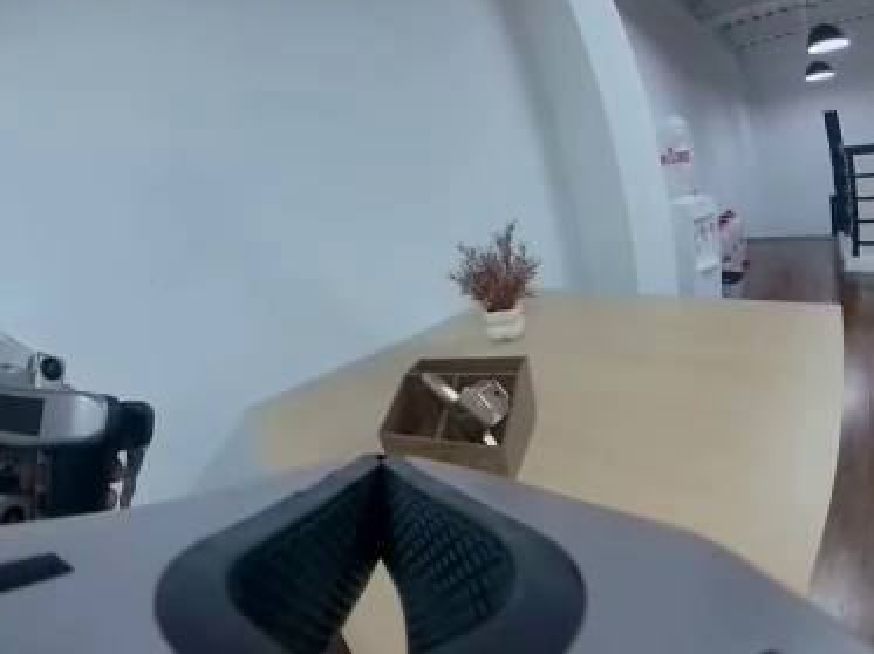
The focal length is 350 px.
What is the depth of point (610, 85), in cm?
121.3
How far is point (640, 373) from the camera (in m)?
0.523
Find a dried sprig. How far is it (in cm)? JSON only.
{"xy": [495, 273], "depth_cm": 78.2}
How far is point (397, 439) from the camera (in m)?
0.463
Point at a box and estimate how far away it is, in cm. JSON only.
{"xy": [422, 427], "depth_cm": 55.4}
